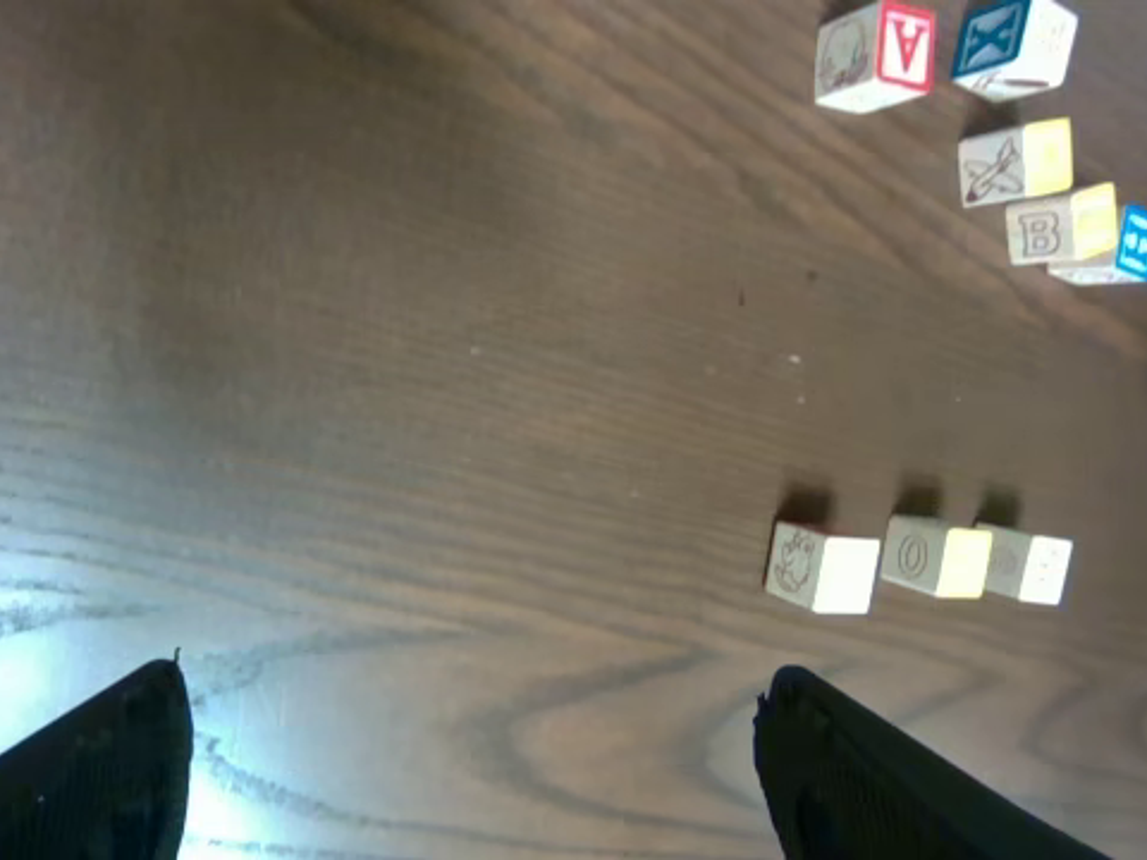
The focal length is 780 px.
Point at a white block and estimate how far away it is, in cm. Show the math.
Location: (1031, 557)
Edges: (1013, 597), (1025, 534)
Size in the image = sqrt((1025 - 1013)^2 + (597 - 534)^2) = 64 px
True size ≈ 3.0 cm
Distance from the camera = focal length * true size / size in the image = 780 * 3.0 / 64 = 36.6 cm
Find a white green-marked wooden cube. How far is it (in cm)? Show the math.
Location: (823, 564)
Edges: (814, 610), (827, 537)
Size in the image = sqrt((827 - 814)^2 + (610 - 537)^2) = 74 px
True size ≈ 2.9 cm
Distance from the camera = focal length * true size / size in the image = 780 * 2.9 / 74 = 30.6 cm
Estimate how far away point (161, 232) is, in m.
0.225
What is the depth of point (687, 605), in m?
0.316
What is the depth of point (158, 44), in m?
0.219
